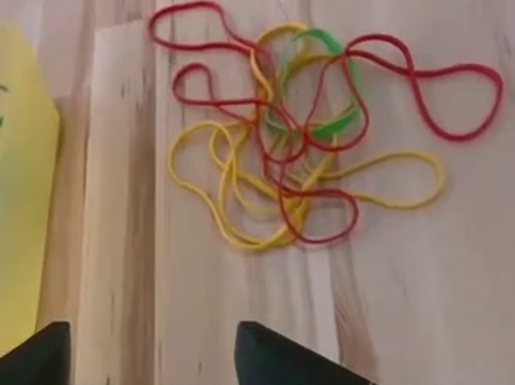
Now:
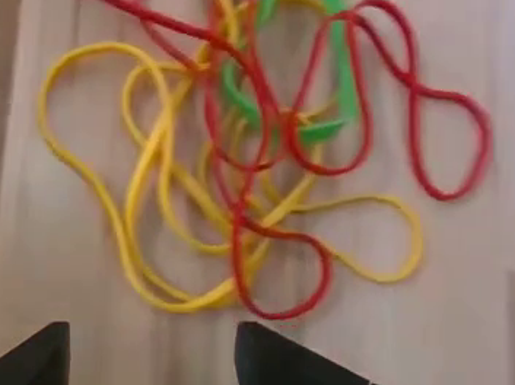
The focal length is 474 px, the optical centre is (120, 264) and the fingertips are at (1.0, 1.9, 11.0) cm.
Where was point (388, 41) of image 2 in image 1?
[384, 55]
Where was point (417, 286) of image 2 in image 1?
[448, 206]
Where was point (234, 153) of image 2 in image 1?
[278, 155]
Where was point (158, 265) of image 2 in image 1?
[241, 228]
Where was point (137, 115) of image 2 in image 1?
[219, 154]
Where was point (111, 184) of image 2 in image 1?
[210, 193]
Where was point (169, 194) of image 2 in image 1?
[242, 189]
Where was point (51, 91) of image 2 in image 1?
[174, 156]
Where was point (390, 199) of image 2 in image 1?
[409, 151]
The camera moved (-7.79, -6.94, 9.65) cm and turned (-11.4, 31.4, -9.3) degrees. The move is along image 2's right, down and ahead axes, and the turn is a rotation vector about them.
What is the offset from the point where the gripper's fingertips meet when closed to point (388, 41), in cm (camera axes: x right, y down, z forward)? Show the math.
In image 1: (384, 55)
Lens distortion: small
Corrected for the turn = (384, 55) rotated by (11.4, -31.4, 9.3) degrees = (147, -3)
Disparity in x = 147 - 388 = -241 px
Pixels from centre = 147 - 120 = 27 px
Depth = (focal length × move right - pixels from centre × move ahead) / disparity = (474 × (-7.79) - 27 × 9.65) / (-241) = (-3692.46 - 260.55) / (-241) = -3953.01 / (-241) = 16.4 cm
Right of the camera ≈ 9.4 cm
Down from the camera ≈ -7.8 cm
From the fingertips = (right, down, depth) - fingertips = (9.4, -7.8, 16.4) - (1.0, 1.9, 11.0) = (8.4, -9.7, 5.4) cm
Is that point where the fingertips would close? no
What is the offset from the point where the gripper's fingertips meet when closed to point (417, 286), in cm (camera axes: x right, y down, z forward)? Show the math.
In image 1: (448, 206)
Lens distortion: small
Corrected for the turn = (448, 206) rotated by (11.4, -31.4, 9.3) degrees = (163, 152)
Disparity in x = 163 - 417 = -254 px
Pixels from centre = 163 - 120 = 43 px
Depth = (focal length × move right - pixels from centre × move ahead) / disparity = (474 × (-7.79) - 43 × 9.65) / (-254) = (-3692.46 - 414.95) / (-254) = -4107.41 / (-254) = 16.2 cm
Right of the camera = (x - centre x) × depth / focal length = (417 - 120) × 16.2 / 474 = 10.2 cm
Down from the camera = (y - centre y) × depth / focal length = (286 - 264) × 16.2 / 474 = 0.8 cm
From the fingertips = (right, down, depth) - fingertips = (10.2, 0.8, 16.2) - (1.0, 1.9, 11.0) = (9.2, -1.1, 5.2) cm
Is that point where the fingertips would close? no
